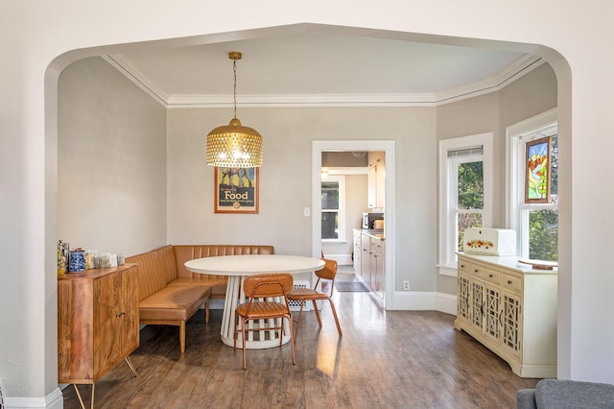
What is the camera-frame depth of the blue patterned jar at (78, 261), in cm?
243.6
